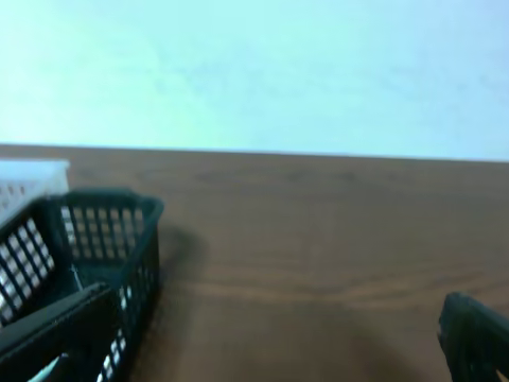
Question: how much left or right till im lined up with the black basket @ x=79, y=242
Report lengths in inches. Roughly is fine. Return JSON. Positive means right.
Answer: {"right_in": -8}

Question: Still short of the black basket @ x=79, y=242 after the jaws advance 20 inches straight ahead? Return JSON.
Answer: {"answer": false}

